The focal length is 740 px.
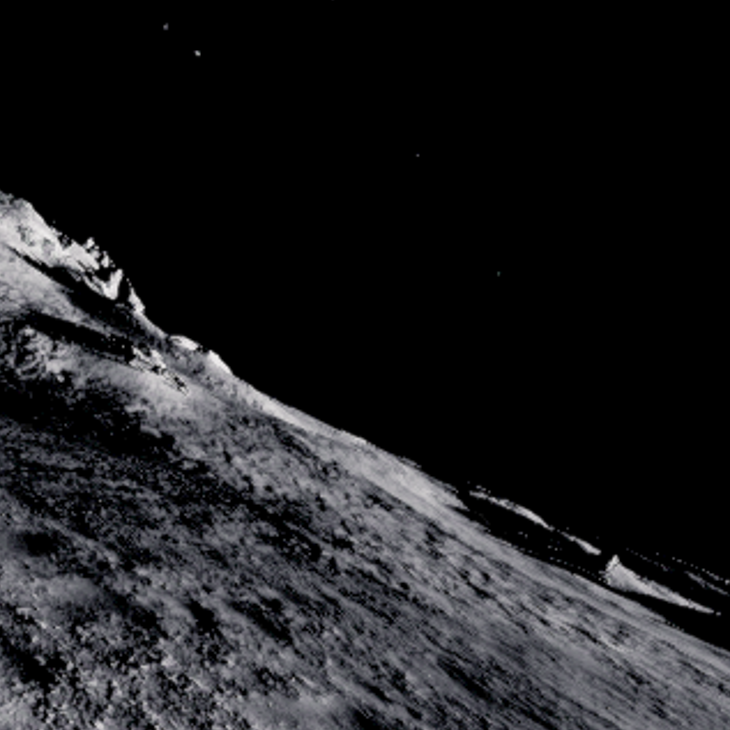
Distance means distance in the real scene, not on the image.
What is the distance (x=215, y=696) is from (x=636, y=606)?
56.0m

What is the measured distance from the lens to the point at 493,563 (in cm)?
3519

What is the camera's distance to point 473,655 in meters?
12.3

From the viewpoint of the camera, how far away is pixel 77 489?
494 inches

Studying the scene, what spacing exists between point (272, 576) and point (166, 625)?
4.78 meters

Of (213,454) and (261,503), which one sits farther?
(213,454)

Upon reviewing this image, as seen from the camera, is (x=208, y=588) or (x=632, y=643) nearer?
(x=208, y=588)

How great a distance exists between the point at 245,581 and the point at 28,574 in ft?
13.9

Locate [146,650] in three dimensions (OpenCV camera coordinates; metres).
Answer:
(-1.85, 2.39, 6.00)

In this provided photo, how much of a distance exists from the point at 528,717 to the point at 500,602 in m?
11.8

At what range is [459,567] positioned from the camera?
2598cm

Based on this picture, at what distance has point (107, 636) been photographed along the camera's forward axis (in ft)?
19.4

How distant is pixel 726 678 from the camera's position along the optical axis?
27.7 meters

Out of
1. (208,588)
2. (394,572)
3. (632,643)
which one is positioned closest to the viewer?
(208,588)

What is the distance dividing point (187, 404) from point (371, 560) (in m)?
25.2

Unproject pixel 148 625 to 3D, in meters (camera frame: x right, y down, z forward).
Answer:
(-2.04, 2.43, 6.68)

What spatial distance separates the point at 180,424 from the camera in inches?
1389

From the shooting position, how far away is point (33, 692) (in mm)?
4350

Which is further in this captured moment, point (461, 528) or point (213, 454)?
point (461, 528)

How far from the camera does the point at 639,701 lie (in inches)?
585

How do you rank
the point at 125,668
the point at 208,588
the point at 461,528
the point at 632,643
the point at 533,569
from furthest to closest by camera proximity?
1. the point at 461,528
2. the point at 533,569
3. the point at 632,643
4. the point at 208,588
5. the point at 125,668

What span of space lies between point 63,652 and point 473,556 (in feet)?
97.6

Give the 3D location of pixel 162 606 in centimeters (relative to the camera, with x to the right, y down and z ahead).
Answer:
(-213, 251, 746)
